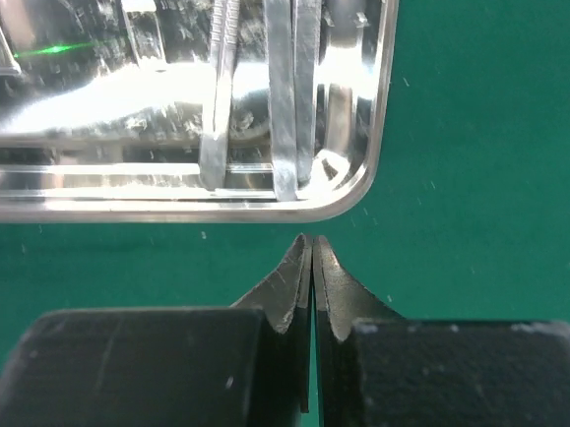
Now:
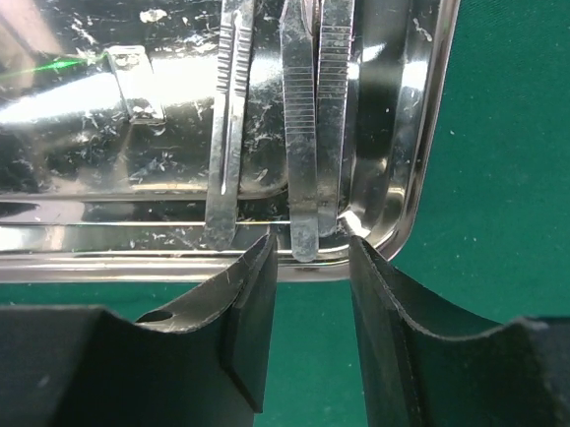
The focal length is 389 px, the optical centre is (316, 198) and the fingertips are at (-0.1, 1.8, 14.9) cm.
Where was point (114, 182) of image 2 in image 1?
[122, 128]
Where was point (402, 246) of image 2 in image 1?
[368, 188]
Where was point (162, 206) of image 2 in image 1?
[163, 150]
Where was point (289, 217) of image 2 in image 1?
[272, 163]
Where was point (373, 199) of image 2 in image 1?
[342, 145]
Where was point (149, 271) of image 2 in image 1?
[149, 213]
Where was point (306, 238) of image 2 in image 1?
[287, 181]
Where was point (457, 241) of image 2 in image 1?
[418, 187]
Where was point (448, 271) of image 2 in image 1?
[412, 217]
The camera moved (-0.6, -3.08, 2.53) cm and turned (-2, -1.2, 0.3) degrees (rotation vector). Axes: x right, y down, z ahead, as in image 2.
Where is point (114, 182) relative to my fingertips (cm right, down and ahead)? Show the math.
Match in image 1: (122, 128)
Lens distortion: small
Without the rotation = (122, 128) rotated by (2, 1.2, -0.3) degrees = (130, 116)
Parallax in y = 116 − 182 = -66 px
Pixels from centre = 116 − 198 = -82 px
Depth = (focal length × move down − pixels from centre × move ahead) / parallax = (389 × (-3.08) − (-82) × 2.53) / (-66) = (-1198.12 − (-207.46)) / (-66) = -990.66 / (-66) = 15.0 cm
Right of the camera = (x − centre x) × depth / focal length = (114 − 316) × 15.0 / 389 = -7.8 cm
Down from the camera = (y − centre y) × depth / focal length = (182 − 198) × 15.0 / 389 = -0.6 cm
From the fingertips = (right, down, depth) − fingertips = (-7.8, -0.6, 15.0) − (-0.1, 1.8, 14.9) = (-7.7, -2.4, 0.1) cm
Between the fingers? no
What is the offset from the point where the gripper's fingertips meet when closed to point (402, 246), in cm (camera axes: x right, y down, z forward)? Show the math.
Match in image 1: (368, 188)
Lens distortion: small
Without the rotation = (368, 188) rotated by (2, 1.2, -0.3) degrees = (376, 174)
Parallax in y = 174 − 246 = -72 px
Pixels from centre = 174 − 198 = -24 px
Depth = (focal length × move down − pixels from centre × move ahead) / parallax = (389 × (-3.08) − (-24) × 2.53) / (-72) = (-1198.12 − (-60.72)) / (-72) = -1137.4 / (-72) = 15.8 cm
Right of the camera = (x − centre x) × depth / focal length = (402 − 316) × 15.8 / 389 = 3.5 cm
Down from the camera = (y − centre y) × depth / focal length = (246 − 198) × 15.8 / 389 = 1.9 cm
From the fingertips = (right, down, depth) − fingertips = (3.5, 1.9, 15.8) − (-0.1, 1.8, 14.9) = (3.6, 0.1, 0.9) cm
Between the fingers? maybe
